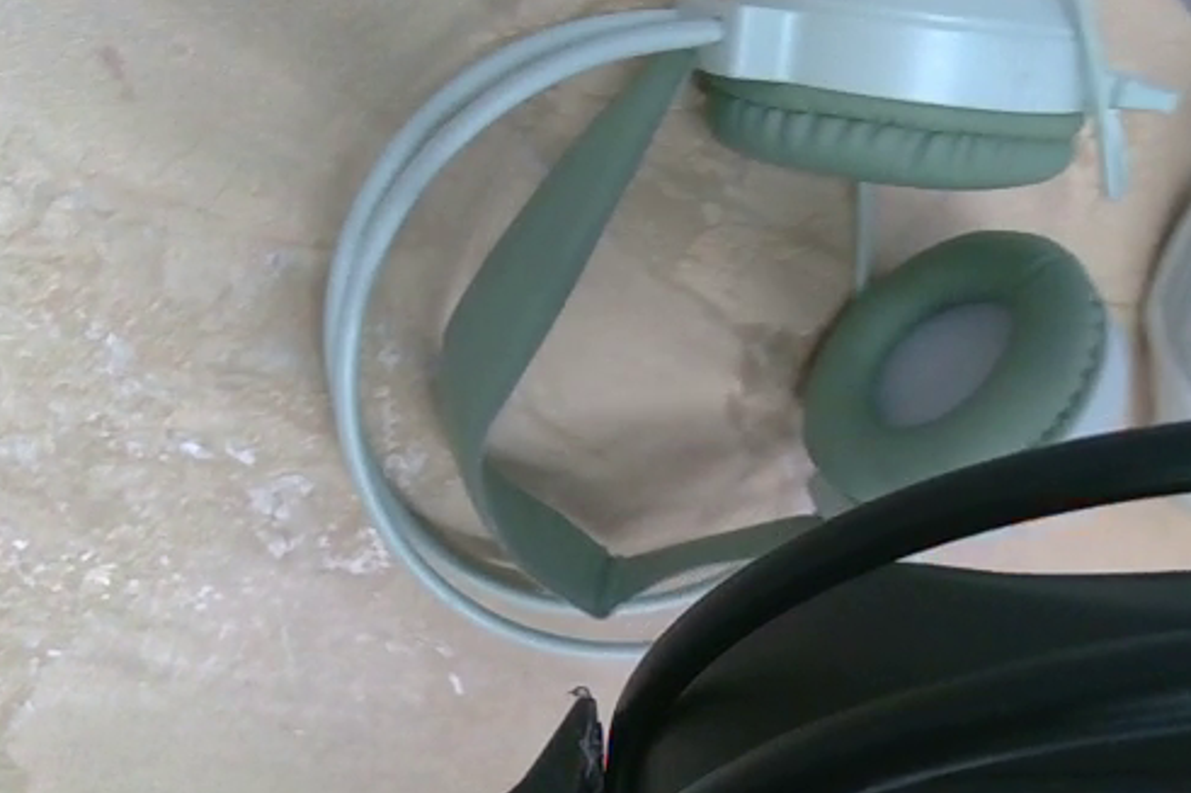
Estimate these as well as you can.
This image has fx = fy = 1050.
Input: How long is the ear cup at (884, 141) from one end to the other? Report lengths in m.
Output: 0.092
Input: i wonder if the ear cup at (884, 141) is wider than 0.05 meters
Output: No.
